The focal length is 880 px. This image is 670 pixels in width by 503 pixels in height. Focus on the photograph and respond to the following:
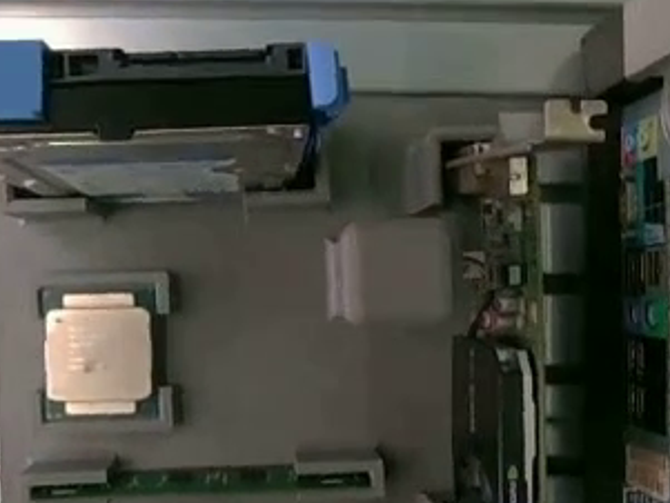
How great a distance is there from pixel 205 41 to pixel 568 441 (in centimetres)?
23.7

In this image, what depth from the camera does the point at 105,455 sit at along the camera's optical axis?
1.179ft

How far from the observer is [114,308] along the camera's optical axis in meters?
0.351

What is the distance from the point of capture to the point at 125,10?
1.247 feet

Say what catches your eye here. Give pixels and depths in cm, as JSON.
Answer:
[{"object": "inner ram stick", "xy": [208, 481], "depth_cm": 34.9}, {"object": "grey holder", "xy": [241, 361], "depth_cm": 36.7}, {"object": "dark card", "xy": [493, 461], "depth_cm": 30.9}, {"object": "processor chip", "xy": [105, 348], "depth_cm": 34.9}]

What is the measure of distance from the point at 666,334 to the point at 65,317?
23.4 centimetres

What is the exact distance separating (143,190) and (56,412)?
3.99 inches

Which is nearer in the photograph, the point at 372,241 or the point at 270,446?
the point at 372,241

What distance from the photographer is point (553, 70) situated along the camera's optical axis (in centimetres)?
39.4

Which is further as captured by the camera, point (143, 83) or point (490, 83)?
point (490, 83)

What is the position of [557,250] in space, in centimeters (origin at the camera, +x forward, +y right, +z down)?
(39.2, 9.7, 0.0)

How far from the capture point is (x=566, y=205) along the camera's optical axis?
392 mm

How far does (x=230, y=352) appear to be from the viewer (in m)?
0.367

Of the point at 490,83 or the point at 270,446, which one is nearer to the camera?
the point at 270,446

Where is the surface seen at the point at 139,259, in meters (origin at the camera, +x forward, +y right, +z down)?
(0.365, -0.082, 0.003)

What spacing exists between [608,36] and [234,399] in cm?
21.1

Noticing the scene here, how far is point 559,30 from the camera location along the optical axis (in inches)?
15.56

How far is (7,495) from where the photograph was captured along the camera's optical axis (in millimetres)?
360
